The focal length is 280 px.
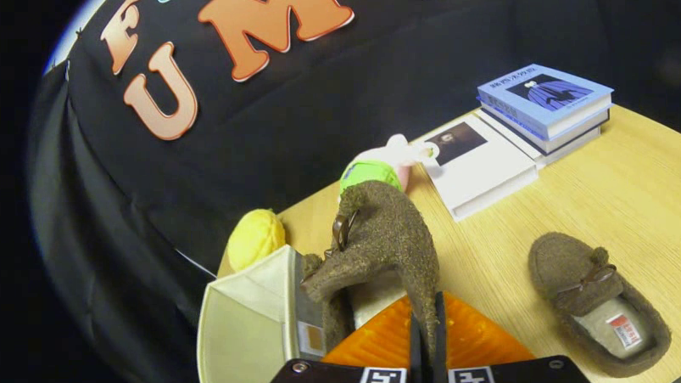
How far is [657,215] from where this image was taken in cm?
17.0

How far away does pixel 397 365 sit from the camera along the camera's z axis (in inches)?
3.06

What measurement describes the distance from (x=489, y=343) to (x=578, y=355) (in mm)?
223

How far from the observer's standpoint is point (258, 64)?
646mm

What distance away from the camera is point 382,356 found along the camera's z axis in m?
0.085

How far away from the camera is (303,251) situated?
0.590 m

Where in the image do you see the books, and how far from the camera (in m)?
(544, 104), 0.330 m

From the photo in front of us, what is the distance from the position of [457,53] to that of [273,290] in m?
0.731

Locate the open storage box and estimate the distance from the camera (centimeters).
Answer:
(252, 325), 39.2 centimeters

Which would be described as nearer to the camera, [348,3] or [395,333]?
[395,333]

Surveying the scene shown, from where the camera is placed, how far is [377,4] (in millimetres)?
541

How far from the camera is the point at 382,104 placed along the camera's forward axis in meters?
0.705

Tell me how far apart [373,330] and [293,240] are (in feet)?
1.854

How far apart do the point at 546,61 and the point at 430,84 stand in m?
0.385

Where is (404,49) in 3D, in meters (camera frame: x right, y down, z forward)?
(0.138, -0.413, 0.610)

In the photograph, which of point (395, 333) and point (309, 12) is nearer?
point (395, 333)

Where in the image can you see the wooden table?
(667, 202)

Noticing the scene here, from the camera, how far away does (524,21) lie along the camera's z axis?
508 mm

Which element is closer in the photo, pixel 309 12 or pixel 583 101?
pixel 583 101

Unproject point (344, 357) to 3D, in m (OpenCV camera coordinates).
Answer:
(-0.004, 0.069, 0.086)
